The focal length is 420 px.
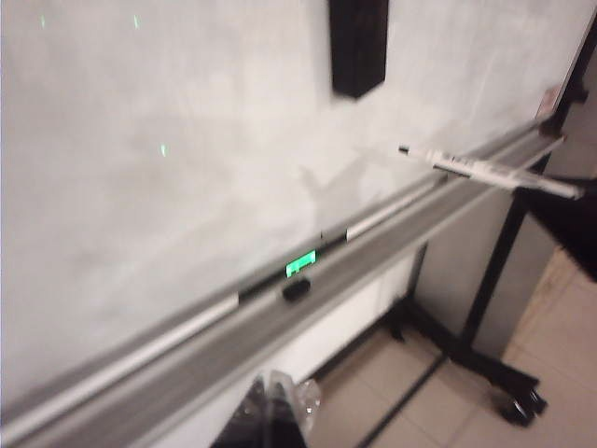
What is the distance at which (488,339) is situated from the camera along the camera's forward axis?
1428 mm

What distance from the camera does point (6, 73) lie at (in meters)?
0.214

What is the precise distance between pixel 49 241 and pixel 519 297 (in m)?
1.301

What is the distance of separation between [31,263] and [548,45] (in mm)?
897

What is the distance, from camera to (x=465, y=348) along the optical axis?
4.940ft

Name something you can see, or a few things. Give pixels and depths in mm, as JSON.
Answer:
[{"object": "whiteboard tray", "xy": [281, 322], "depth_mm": 453}]

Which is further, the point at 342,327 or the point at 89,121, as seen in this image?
the point at 342,327

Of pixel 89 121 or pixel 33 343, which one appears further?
pixel 33 343

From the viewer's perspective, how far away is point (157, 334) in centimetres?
39.5

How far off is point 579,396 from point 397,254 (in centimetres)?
139.7

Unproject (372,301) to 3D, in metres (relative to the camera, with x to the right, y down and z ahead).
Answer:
(0.233, 0.270, 1.488)

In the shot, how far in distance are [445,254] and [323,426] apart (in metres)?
0.696

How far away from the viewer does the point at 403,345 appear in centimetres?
167.0

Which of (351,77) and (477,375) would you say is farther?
(477,375)

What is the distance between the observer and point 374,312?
1.560 m

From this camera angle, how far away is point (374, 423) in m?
1.396

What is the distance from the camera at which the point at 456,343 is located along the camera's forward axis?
1.526 m

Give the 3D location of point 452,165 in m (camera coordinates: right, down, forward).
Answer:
(0.110, -0.045, 0.320)
